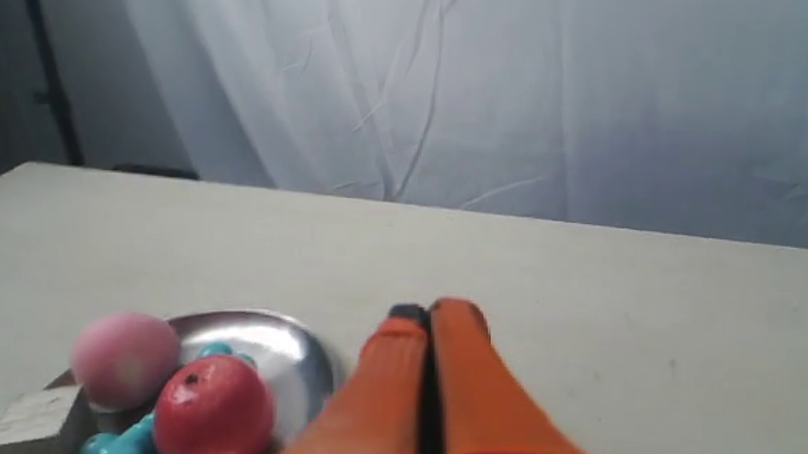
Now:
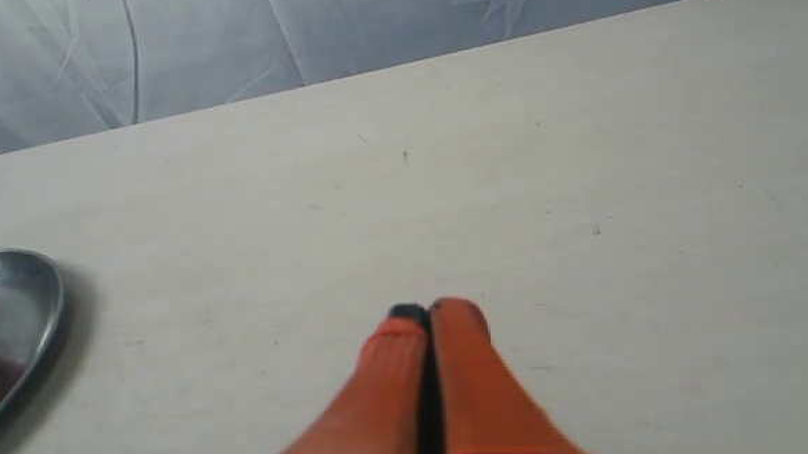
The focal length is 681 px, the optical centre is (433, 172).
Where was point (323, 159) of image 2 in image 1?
[587, 330]
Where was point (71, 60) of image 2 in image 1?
[372, 117]
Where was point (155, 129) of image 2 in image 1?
[431, 218]
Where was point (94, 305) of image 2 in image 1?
hidden
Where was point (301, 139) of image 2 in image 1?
[567, 292]
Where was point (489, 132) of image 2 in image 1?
[776, 377]
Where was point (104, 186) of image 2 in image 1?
[380, 267]
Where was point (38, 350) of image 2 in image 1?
hidden
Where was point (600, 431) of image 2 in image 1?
out of view
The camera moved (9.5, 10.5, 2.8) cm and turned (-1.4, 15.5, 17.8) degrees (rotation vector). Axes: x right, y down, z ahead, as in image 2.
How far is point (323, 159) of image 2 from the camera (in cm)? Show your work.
Match in image 1: (587, 330)
Lens distortion: small
Without the rotation = (587, 330) rotated by (1.4, -15.5, -17.8) degrees = (439, 283)
Parallax in y = 283 − 159 = 124 px
Pixels from centre = 283 − 172 = 111 px
Depth = (focal length × move down − pixels from centre × move ahead) ÷ parallax = (681 × 10.5 − 111 × 2.8) ÷ 124 = (7150.5 − 310.8) ÷ 124 = 6839.7 ÷ 124 = 55.2 cm
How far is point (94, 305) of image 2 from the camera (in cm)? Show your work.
Match in image 1: hidden, so can't triangulate
Estimated depth ≈ 47.0 cm
